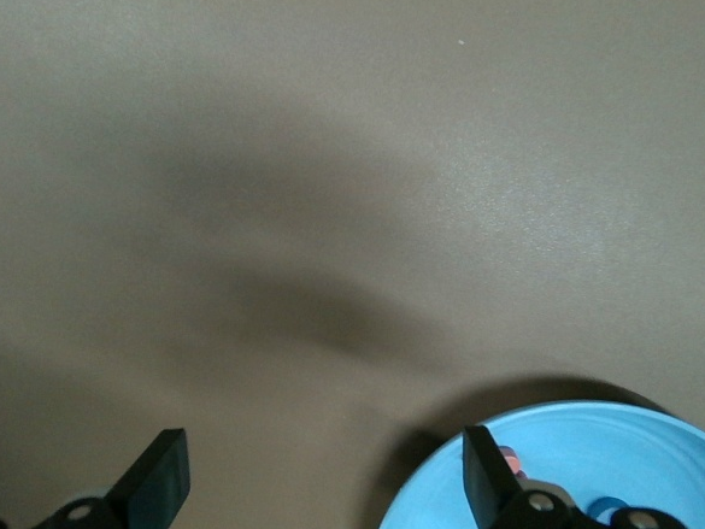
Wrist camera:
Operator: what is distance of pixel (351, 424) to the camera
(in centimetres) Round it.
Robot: 24
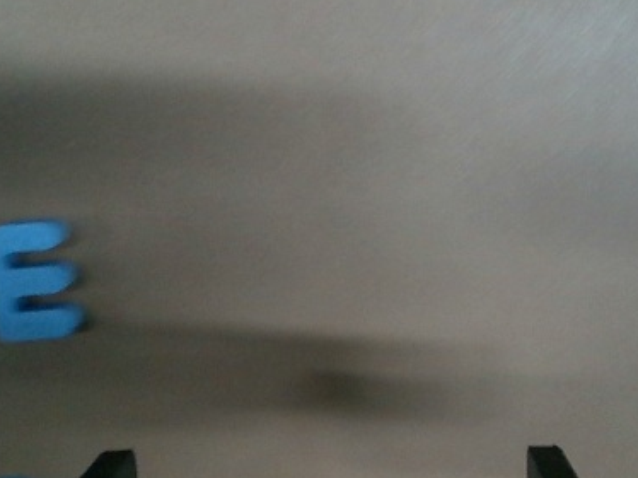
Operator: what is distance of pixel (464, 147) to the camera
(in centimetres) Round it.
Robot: 20
